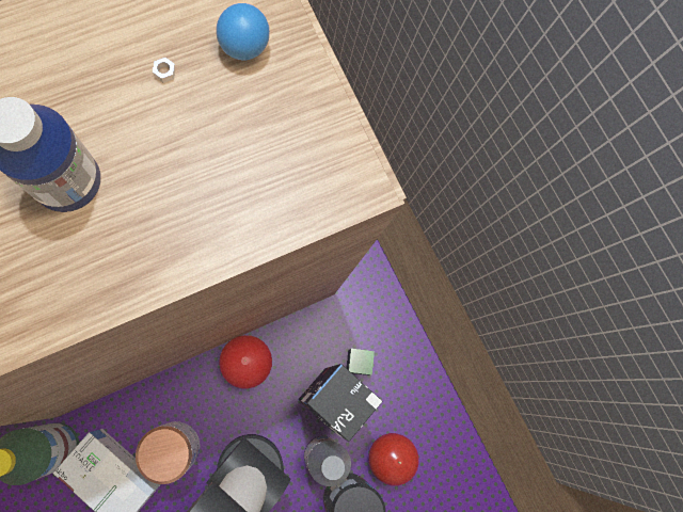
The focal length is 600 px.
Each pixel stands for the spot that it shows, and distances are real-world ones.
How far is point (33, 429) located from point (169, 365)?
0.647 ft

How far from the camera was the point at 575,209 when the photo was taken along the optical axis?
0.988m

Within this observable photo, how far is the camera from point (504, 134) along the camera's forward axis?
3.552ft

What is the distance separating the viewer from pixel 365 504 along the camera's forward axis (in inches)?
31.59

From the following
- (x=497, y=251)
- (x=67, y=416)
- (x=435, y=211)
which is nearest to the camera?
(x=67, y=416)

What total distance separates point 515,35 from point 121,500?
88.1 cm

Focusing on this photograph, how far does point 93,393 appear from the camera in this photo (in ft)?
2.573

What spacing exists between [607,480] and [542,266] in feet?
1.653

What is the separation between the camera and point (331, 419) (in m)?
0.730

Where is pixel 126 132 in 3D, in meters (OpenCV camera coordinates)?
(-0.171, -0.098, 0.471)

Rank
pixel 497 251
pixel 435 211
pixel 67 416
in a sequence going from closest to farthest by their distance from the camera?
pixel 67 416
pixel 497 251
pixel 435 211

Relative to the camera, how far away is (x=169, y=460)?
0.782 meters

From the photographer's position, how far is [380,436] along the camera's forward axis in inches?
35.42

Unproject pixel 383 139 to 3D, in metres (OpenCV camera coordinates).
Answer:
(0.112, -0.314, 1.630)

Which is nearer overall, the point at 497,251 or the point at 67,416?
the point at 67,416

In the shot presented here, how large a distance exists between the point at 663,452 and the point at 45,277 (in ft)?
3.410

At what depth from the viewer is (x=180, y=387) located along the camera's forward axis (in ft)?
2.978

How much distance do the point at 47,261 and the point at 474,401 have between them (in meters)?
1.320

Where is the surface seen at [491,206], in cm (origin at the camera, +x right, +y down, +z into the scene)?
(30.2, -10.0, 124.1)

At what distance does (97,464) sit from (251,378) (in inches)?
9.34

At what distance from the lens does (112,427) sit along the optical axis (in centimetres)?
88.3
